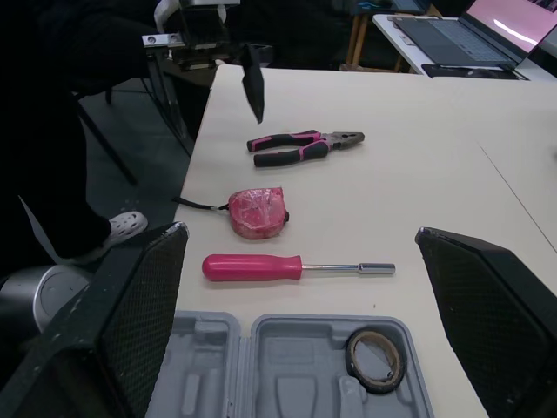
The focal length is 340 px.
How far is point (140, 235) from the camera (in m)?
0.08
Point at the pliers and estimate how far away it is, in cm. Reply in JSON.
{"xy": [316, 144], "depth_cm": 42.7}
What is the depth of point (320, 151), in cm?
42.5
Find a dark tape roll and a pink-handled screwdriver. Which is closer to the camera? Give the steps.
Dark tape roll: pixel (378, 387), depth: about 23.1 cm
Pink-handled screwdriver: pixel (221, 267), depth: about 29.1 cm
Comparison: 23.1 < 29.1
Closer: dark tape roll
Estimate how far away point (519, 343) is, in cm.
6.2
